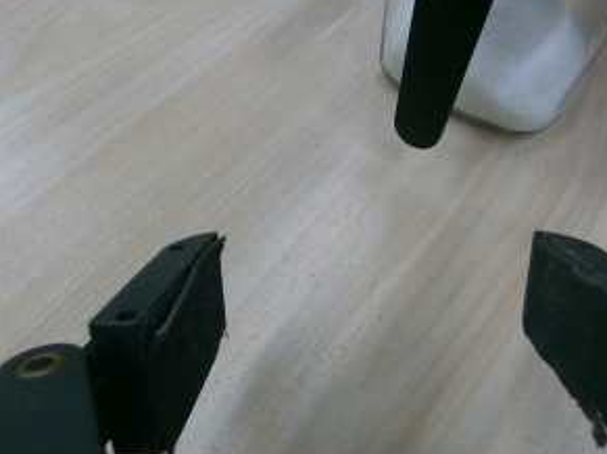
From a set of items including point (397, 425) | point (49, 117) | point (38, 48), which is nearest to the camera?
point (397, 425)

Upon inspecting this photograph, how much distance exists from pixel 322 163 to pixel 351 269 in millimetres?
43

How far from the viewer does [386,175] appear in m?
0.158

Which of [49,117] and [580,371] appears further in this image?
[49,117]

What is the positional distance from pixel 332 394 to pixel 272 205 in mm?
64

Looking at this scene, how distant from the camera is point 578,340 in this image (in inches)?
2.96

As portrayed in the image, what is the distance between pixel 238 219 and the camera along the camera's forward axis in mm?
152

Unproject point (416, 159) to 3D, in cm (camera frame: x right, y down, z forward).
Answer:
(4.1, -2.4, 16.1)

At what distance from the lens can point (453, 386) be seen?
0.399ft

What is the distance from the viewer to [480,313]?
5.17 inches

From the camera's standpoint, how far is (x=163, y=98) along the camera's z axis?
0.596 feet

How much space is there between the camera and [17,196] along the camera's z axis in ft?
0.529

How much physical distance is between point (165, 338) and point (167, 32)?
17.0cm

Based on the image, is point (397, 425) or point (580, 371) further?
point (397, 425)

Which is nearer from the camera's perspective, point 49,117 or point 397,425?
point 397,425

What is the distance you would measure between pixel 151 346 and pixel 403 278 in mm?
89

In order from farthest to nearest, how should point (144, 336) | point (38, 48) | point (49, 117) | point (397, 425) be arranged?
1. point (38, 48)
2. point (49, 117)
3. point (397, 425)
4. point (144, 336)

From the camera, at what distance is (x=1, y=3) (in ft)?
0.710

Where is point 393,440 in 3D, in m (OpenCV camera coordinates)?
(0.023, 0.056, 0.116)

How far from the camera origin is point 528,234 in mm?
143

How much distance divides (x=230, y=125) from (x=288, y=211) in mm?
45

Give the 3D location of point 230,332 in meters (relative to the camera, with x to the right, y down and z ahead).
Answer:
(-0.021, 0.030, 0.133)

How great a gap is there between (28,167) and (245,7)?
114mm
